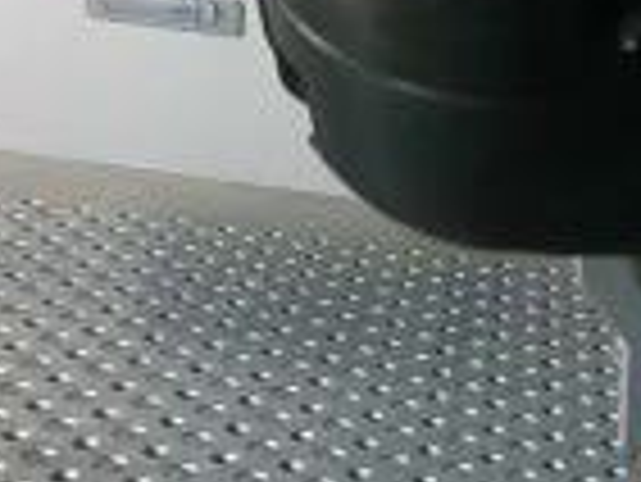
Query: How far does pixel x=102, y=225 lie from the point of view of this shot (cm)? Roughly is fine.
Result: 60 cm.
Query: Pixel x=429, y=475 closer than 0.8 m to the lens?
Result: Yep.
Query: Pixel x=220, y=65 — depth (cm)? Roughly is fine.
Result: 112 cm.
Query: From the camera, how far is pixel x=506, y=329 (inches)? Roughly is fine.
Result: 21 in.
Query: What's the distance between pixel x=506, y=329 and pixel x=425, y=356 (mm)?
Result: 46 mm.
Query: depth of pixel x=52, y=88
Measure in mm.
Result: 1145 mm.
